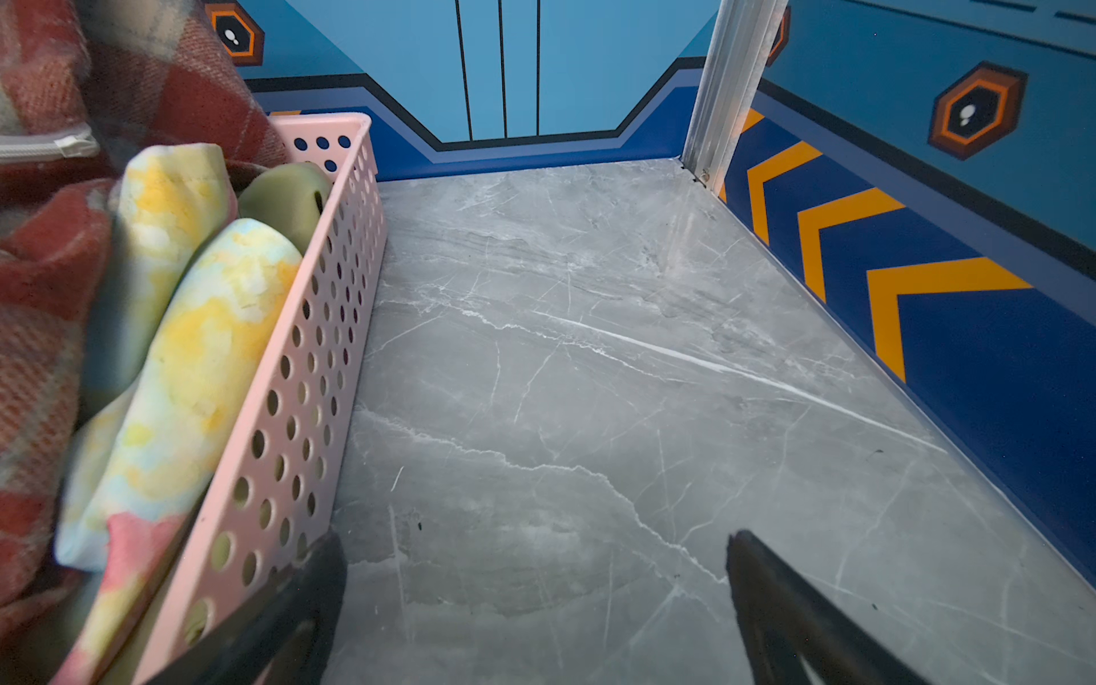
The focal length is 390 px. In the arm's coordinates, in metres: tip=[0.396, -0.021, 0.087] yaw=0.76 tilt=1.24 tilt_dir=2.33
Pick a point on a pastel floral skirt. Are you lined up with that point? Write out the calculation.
Pastel floral skirt: at (196, 367)
Where the gripper would land if it went straight down: (531, 618)
Gap right in the image ≈ -0.112 m
Gap up in the image ≈ 0.053 m
Image right, in the arm's axes = (cos(yaw), sin(yaw)) = (cos(0.76), sin(0.76)) = (0.725, 0.689)
Image up, in the arm's axes = (-sin(yaw), cos(yaw)) = (-0.689, 0.725)
Move = gap right × image right + gap up × image up = -0.112 × (0.725, 0.689) + 0.053 × (-0.689, 0.725) = (-0.118, -0.039) m
Goal = tip + move = (0.396, -0.021) + (-0.118, -0.039) = (0.278, -0.060) m
Distance to move = √((-0.118)² + (-0.039)²) = 0.124 m
Lined up (within 0.02 m)? 0.124 ≥ 0.02, so no
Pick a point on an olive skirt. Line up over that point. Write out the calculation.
Olive skirt: at (284, 198)
Where the gripper would land if it went straight down: (531, 618)
Gap right in the image ≈ -0.129 m
Gap up in the image ≈ 0.157 m
Image right, in the arm's axes = (cos(yaw), sin(yaw)) = (cos(0.76), sin(0.76)) = (0.725, 0.689)
Image up, in the arm's axes = (-sin(yaw), cos(yaw)) = (-0.689, 0.725)
Move = gap right × image right + gap up × image up = -0.129 × (0.725, 0.689) + 0.157 × (-0.689, 0.725) = (-0.202, 0.025) m
Goal = tip + move = (0.396, -0.021) + (-0.202, 0.025) = (0.194, 0.004) m
Distance to move = √((-0.202)² + 0.025²) = 0.204 m
Lined up to begin with (within 0.02 m)? 0.204 ≥ 0.02, so no
